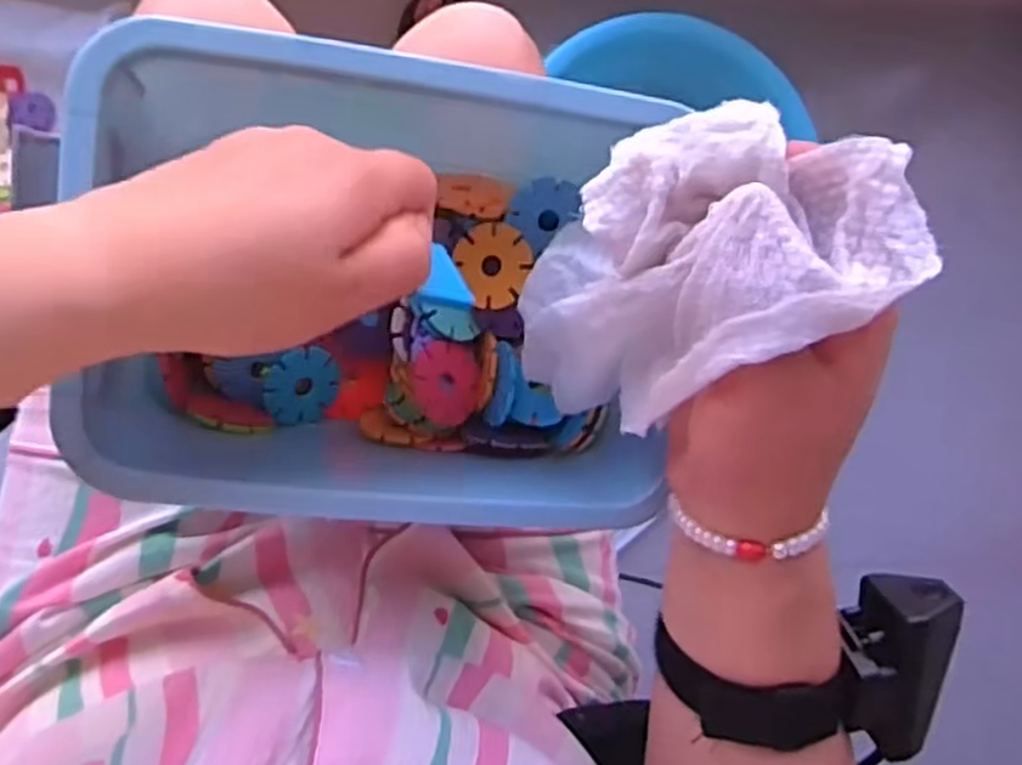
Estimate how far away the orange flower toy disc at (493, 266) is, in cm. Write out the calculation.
Endpoints: (494, 221), (494, 310)
Physical size ≈ 4.4 cm
Apparent size = 310 − 221 = 89 px
Focal length ≈ 830 px
Distance from the camera = focal length × physical size / apparent size = 830 × 4.4 / 89 = 41.0 cm
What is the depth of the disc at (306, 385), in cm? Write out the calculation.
Endpoints: (302, 346), (302, 423)
Physical size ≈ 3.9 cm
Apparent size = 423 − 346 = 77 px
Distance from the camera = focal length × physical size / apparent size = 830 × 3.9 / 77 = 42.0 cm
